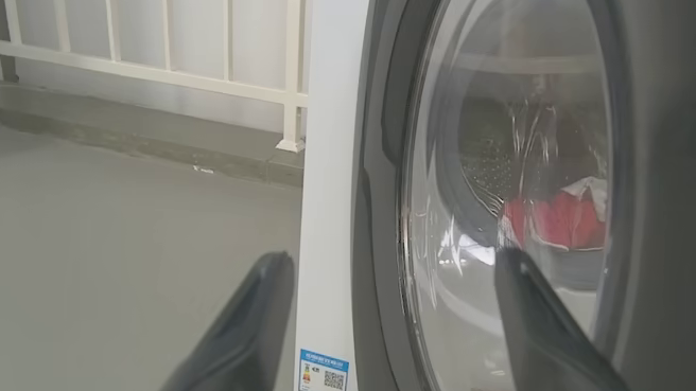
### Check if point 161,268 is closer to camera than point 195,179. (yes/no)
Yes

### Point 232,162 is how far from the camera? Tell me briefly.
Point 232,162 appears at a camera distance of 1.63 metres.

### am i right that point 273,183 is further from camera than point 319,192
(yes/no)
Yes

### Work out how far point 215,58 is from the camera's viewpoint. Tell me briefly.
In this image, the depth of point 215,58 is roughly 1.65 metres.

